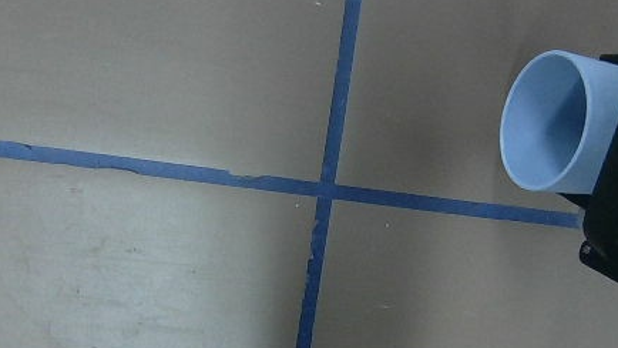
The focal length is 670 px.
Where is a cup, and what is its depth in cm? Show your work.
Position in the image: (567, 97)
Edges: (533, 190), (582, 56)
Size in the image = √((582 - 533)² + (190 - 56)²) = 143 px
Physical size ≈ 7.4 cm
Depth = focal length × physical size / size in the image = 670 × 7.4 / 143 = 34.7 cm
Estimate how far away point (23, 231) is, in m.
0.423
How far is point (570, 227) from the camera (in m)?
0.449
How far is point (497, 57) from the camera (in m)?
0.427
